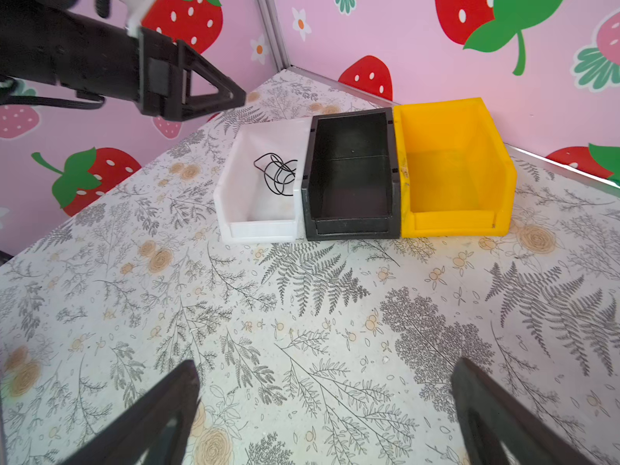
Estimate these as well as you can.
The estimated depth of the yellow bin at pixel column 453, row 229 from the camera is 30.1 centimeters.
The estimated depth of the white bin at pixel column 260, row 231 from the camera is 35.9 centimeters.
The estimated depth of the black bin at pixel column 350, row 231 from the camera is 33.3 centimeters.
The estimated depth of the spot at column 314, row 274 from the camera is 35.0 centimeters.
